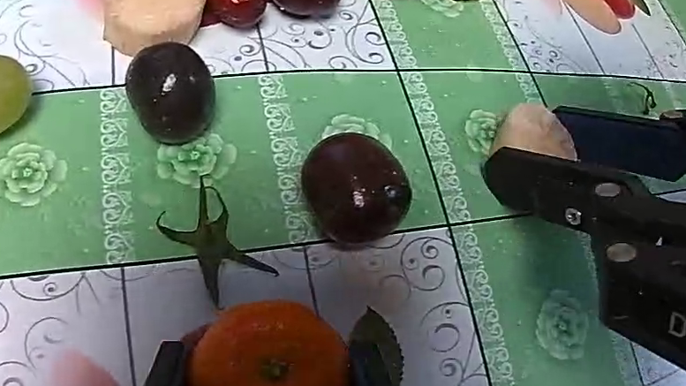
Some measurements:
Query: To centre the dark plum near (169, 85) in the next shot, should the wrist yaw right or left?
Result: Left.
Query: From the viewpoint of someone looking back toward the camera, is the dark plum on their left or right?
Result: Right.
